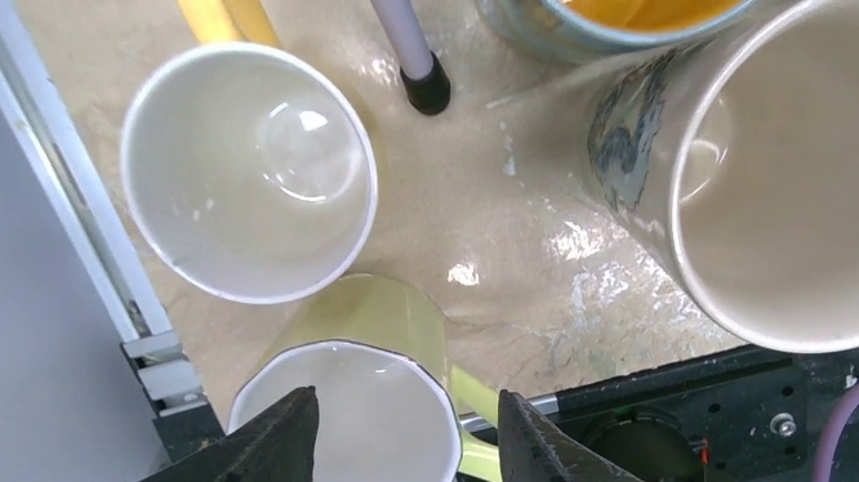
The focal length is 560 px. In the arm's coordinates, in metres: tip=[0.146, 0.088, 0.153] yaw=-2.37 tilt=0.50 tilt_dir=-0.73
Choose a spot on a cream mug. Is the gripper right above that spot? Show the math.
Cream mug: at (361, 347)
Spot straight below the gripper: (416, 346)
Gap right in the image ≈ -0.018 m
Gap up in the image ≈ 0.001 m
Image right, in the arm's axes = (cos(yaw), sin(yaw)) = (cos(-2.37), sin(-2.37)) = (-0.717, -0.697)
Image up, in the arm's axes = (-sin(yaw), cos(yaw)) = (0.697, -0.717)
Move = gap right * image right + gap up * image up = -0.018 * (-0.717, -0.697) + 0.001 * (0.697, -0.717) = (0.014, 0.012) m
New position = tip + move = (0.146, 0.088) + (0.014, 0.012) = (0.160, 0.100) m
Length of the move = sqrt(0.014^2 + 0.012^2) = 0.018 m
Lined up (within 0.02 m)? 0.018 < 0.02, so yes
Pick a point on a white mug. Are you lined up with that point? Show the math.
White mug: at (779, 154)
Spot straight below the gripper: (416, 346)
Gap right in the image ≈ 0.144 m
Gap up in the image ≈ 0.061 m
Image right, in the arm's axes = (cos(yaw), sin(yaw)) = (cos(-2.37), sin(-2.37)) = (-0.717, -0.697)
Image up, in the arm's axes = (-sin(yaw), cos(yaw)) = (0.697, -0.717)
Move = gap right * image right + gap up * image up = 0.144 * (-0.717, -0.697) + 0.061 * (0.697, -0.717) = (-0.061, -0.144) m
New position = tip + move = (0.146, 0.088) + (-0.061, -0.144) = (0.085, -0.056) m
Length of the move = sqrt((-0.061)^2 + (-0.144)^2) = 0.156 m
Lined up (within 0.02 m)? 0.156 >= 0.02, so no
